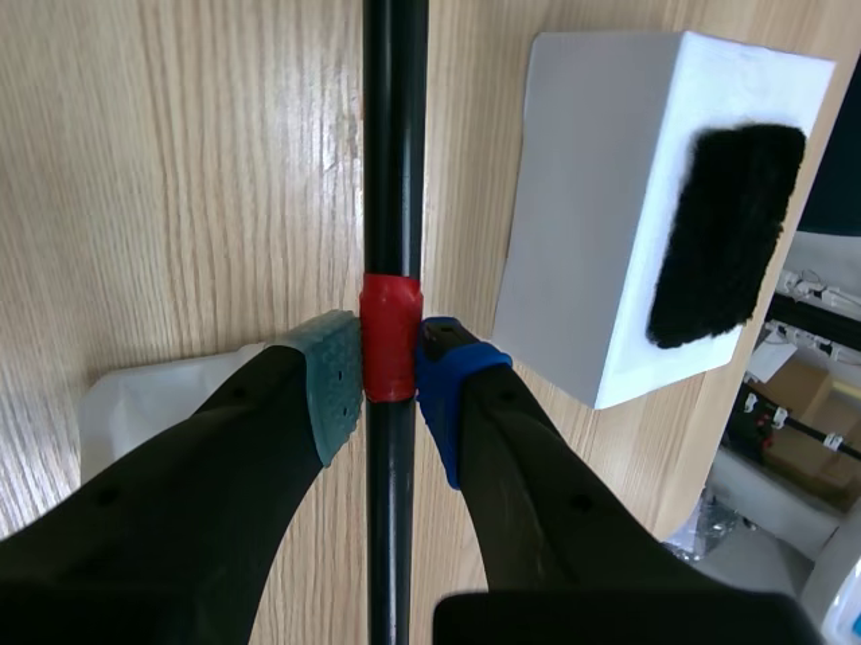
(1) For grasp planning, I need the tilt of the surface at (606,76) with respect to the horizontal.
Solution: 89 degrees
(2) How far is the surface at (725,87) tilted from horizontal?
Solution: 2 degrees
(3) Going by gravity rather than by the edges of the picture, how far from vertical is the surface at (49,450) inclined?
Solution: 90 degrees
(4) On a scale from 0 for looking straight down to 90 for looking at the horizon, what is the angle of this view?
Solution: 41 degrees
